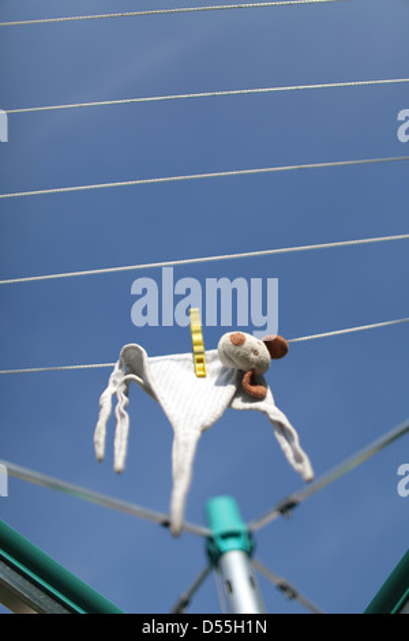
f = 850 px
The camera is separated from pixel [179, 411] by 34 inches.
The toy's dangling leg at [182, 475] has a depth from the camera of 29 inches.
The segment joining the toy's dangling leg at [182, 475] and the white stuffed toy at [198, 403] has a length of 6 inches.
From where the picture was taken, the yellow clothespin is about 39 inches away.
